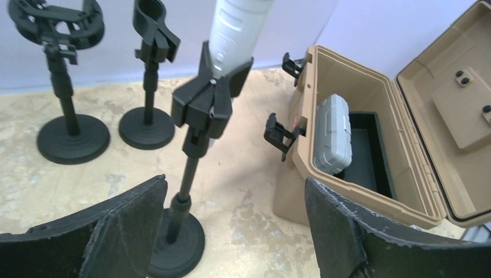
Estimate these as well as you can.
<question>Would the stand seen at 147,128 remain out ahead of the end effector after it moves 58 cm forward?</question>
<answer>No</answer>
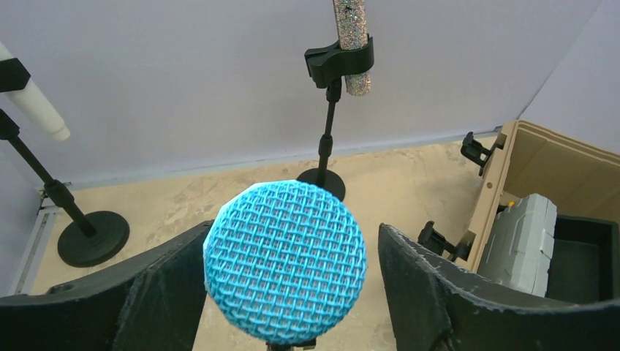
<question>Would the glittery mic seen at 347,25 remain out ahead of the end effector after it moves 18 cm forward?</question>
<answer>Yes</answer>
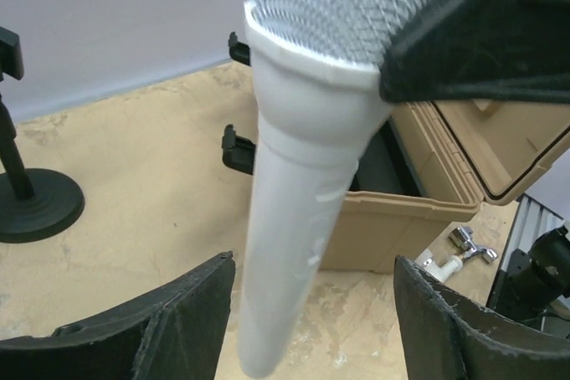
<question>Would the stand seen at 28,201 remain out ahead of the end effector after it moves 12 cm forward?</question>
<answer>Yes</answer>
